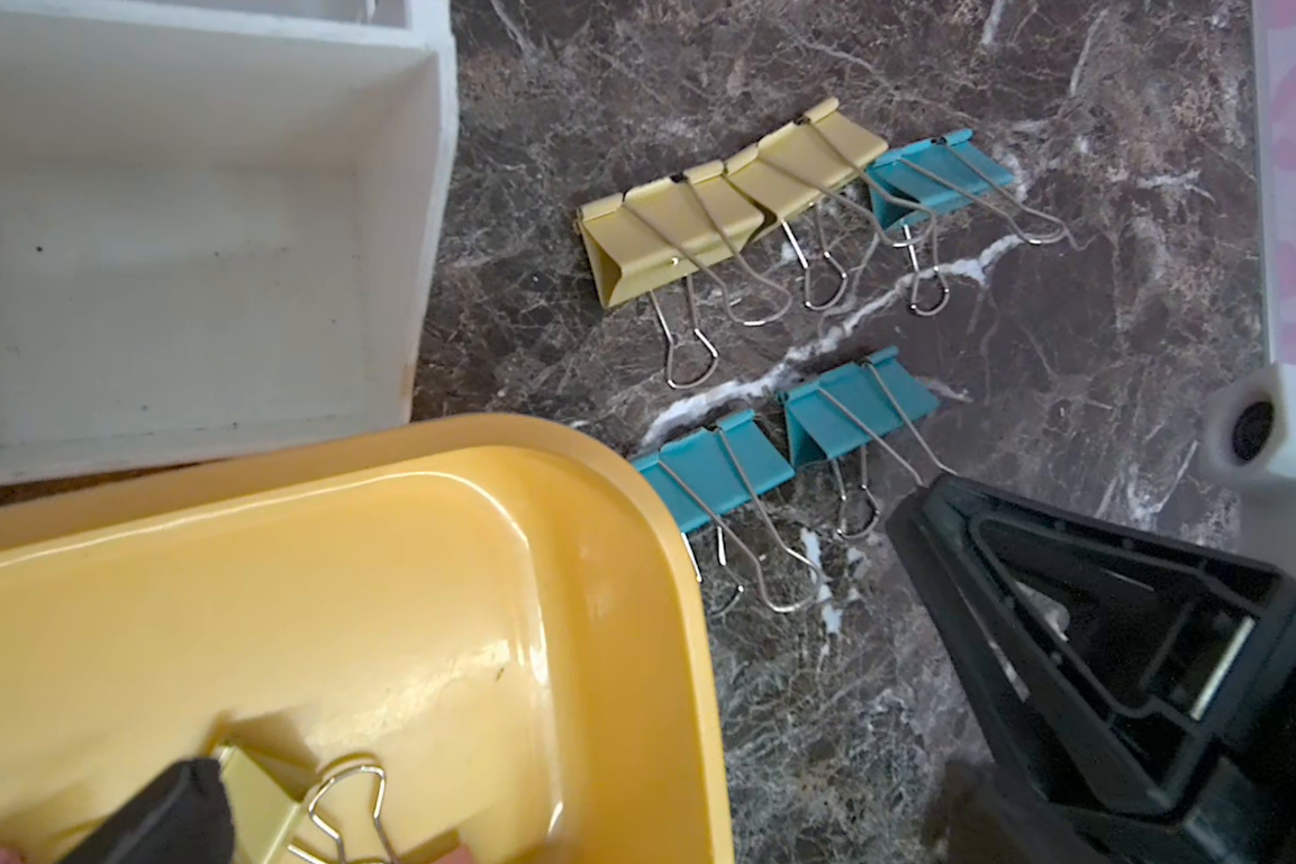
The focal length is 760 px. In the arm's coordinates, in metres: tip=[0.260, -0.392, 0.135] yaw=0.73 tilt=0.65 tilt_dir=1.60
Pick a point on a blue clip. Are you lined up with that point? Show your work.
Blue clip: at (937, 160)
Spot straight below the gripper: (388, 587)
Offset right in the image: about 0.191 m
Offset up in the image: about 0.123 m
Image right, in the arm's axes = (cos(yaw), sin(yaw)) = (cos(0.73), sin(0.73)) = (0.745, 0.667)
Image up, in the arm's axes = (-sin(yaw), cos(yaw)) = (-0.667, 0.745)
Move = offset right * image right + offset up * image up = 0.191 * (0.745, 0.667) + 0.123 * (-0.667, 0.745) = (0.060, 0.219) m
Target = tip + move = (0.260, -0.392) + (0.060, 0.219) = (0.320, -0.173) m
Distance to move = sqrt(0.060^2 + 0.219^2) = 0.227 m
Lined up (within 0.02 m)? 0.227 >= 0.02, so no
